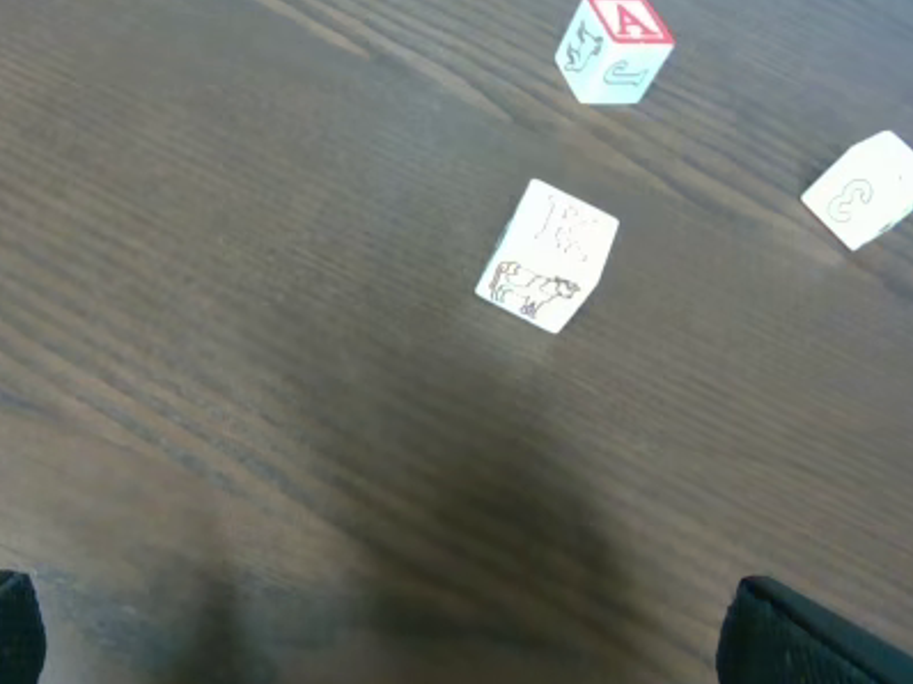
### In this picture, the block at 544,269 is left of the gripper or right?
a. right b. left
a. right

